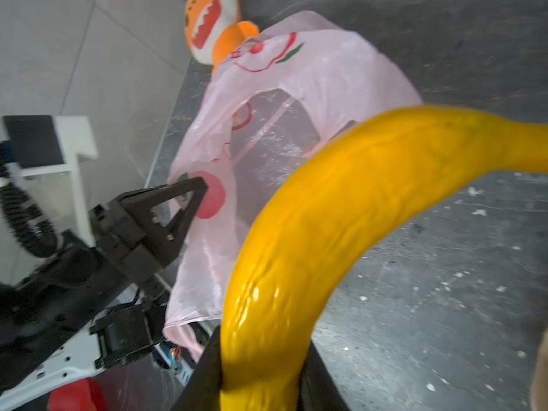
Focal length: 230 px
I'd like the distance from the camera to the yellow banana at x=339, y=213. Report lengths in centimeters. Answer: The depth is 5.8 cm.
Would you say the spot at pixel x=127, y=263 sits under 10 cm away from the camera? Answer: no
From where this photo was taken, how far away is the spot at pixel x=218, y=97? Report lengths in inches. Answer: The camera is 9.0 in from the spot at pixel x=218, y=97.
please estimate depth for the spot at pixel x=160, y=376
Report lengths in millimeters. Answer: It's roughly 484 mm from the lens.
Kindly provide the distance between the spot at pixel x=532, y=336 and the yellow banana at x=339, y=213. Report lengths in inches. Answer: Close to 13.7 in.
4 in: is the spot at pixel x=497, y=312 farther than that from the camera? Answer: yes
